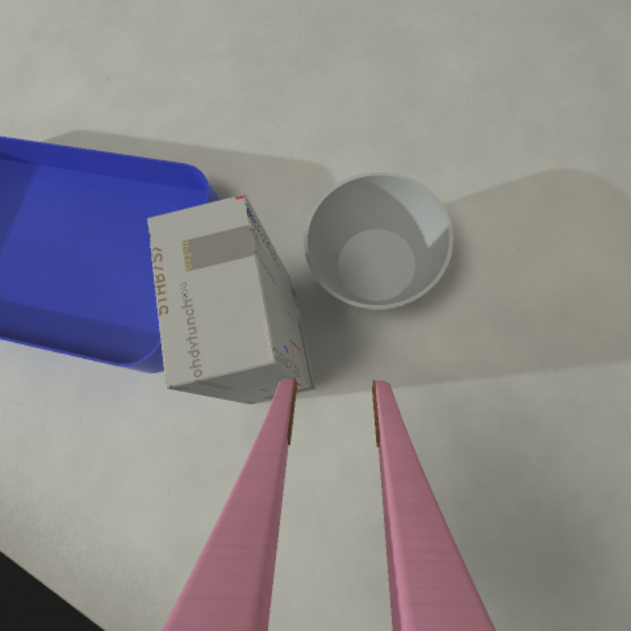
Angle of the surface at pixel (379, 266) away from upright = 90 deg
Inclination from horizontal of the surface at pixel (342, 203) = 72 deg
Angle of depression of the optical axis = 74 deg
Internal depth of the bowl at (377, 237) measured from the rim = 48 millimetres
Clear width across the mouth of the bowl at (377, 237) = 93 millimetres
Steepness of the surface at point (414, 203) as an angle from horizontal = 72 deg
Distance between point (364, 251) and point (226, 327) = 170 millimetres
